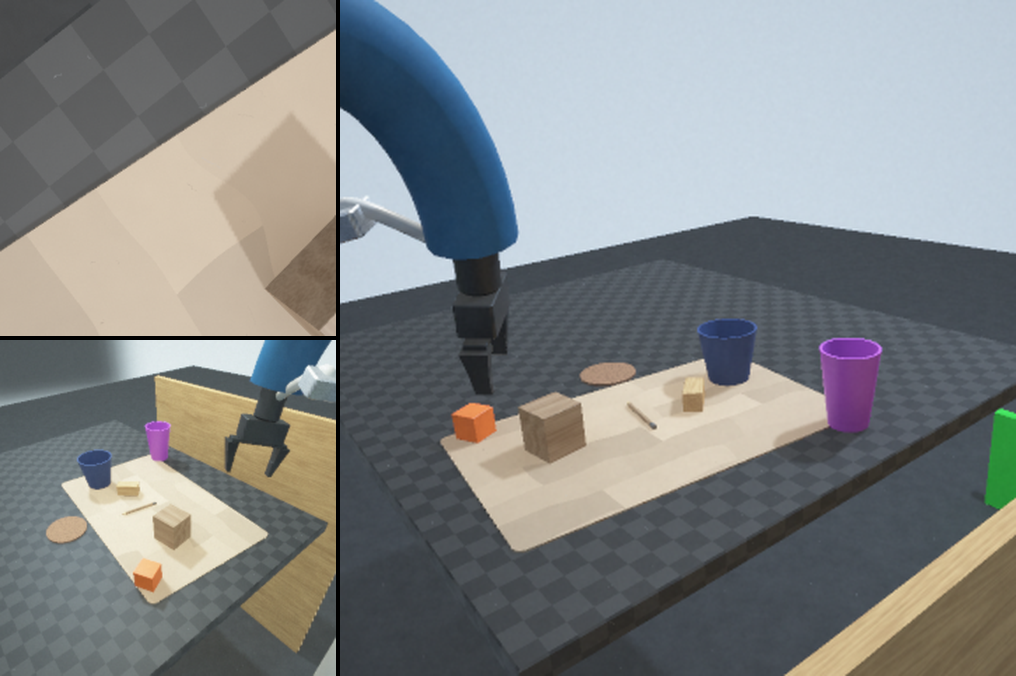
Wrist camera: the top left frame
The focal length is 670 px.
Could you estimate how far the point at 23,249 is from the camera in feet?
1.018

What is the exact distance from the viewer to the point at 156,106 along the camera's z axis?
321mm

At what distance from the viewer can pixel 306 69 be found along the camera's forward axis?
33.5 centimetres

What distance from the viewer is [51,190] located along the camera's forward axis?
0.313 metres

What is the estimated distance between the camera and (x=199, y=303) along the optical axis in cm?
33.6

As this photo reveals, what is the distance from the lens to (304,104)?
1.105 ft

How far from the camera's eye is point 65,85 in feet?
1.012

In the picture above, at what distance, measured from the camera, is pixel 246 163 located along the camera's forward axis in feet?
1.093
